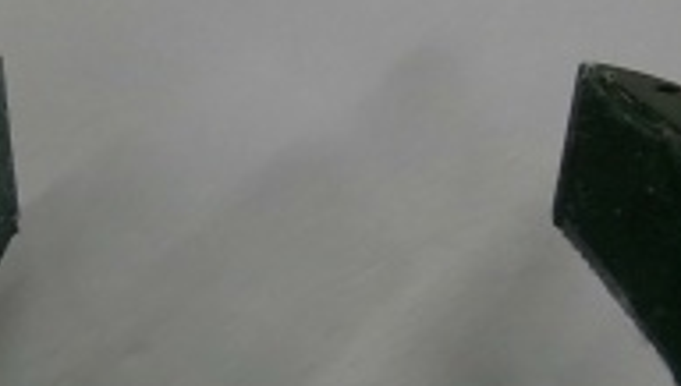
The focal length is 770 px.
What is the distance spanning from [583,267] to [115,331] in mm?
76

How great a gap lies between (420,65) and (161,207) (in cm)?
5.3

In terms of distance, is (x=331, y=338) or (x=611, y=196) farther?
(x=331, y=338)

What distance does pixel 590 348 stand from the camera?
12.9 cm

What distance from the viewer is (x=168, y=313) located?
11.6 cm

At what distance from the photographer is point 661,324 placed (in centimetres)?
9.1

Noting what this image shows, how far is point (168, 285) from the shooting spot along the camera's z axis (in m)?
0.117

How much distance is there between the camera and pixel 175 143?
12.5 centimetres

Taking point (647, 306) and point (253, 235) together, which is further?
point (253, 235)

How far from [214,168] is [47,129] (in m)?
0.028

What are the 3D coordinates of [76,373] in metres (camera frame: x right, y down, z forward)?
(-0.039, 0.026, 0.110)

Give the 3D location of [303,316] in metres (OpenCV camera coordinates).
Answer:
(-0.006, 0.019, 0.120)

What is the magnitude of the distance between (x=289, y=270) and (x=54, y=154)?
4.2 cm

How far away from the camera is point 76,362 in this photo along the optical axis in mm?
111

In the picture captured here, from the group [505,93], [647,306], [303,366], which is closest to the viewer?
[647,306]

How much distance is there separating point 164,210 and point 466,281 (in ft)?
0.162

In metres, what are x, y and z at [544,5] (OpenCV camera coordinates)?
(0.038, -0.036, 0.149)

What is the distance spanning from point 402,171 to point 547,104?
3.1 cm

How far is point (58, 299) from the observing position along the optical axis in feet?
0.371

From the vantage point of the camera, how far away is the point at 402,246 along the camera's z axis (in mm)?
127

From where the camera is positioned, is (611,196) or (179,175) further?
(179,175)

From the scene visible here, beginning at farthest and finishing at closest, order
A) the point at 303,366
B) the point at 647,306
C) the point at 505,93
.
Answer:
the point at 505,93, the point at 303,366, the point at 647,306

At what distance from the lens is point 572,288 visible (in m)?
0.131
